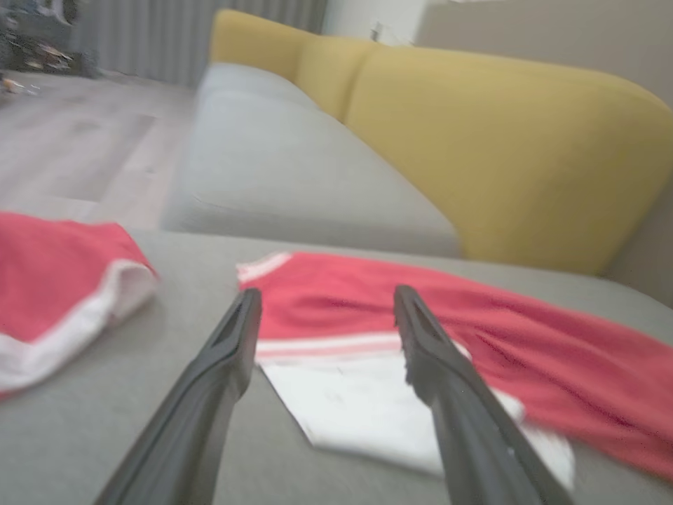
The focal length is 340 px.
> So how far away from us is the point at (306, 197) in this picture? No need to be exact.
24 in
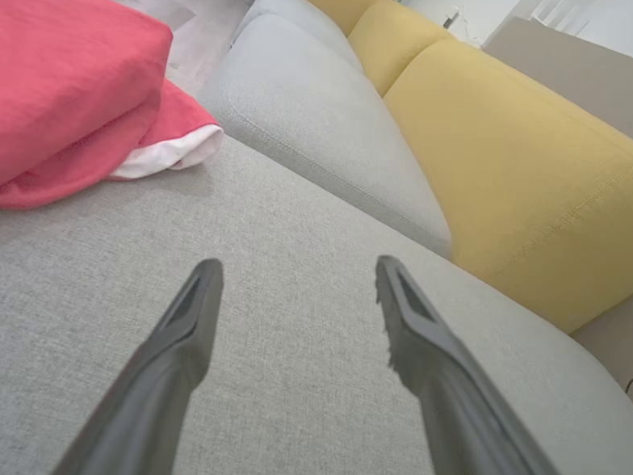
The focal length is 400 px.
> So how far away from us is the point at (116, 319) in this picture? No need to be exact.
8 in
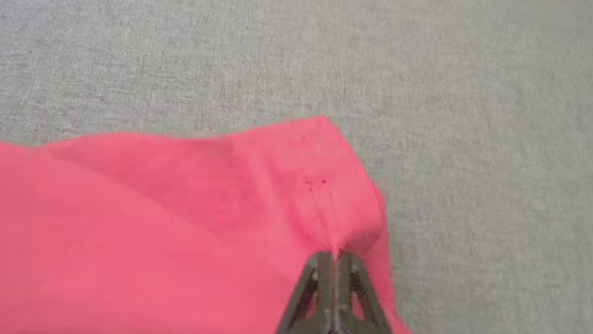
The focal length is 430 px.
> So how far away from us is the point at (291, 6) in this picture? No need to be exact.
9 in
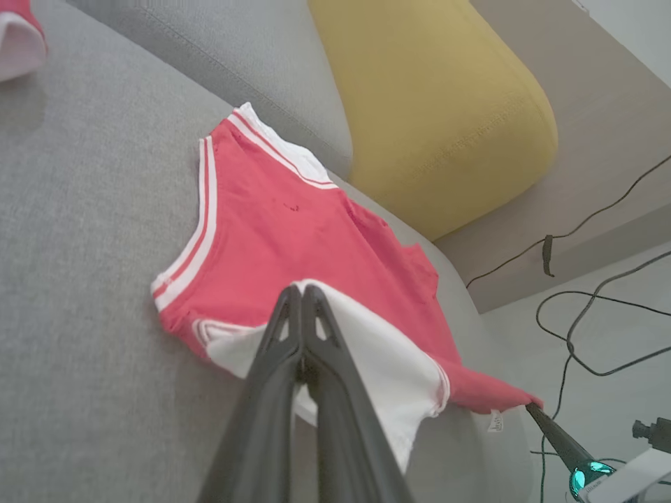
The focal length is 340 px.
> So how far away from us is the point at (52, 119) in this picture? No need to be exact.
7 in
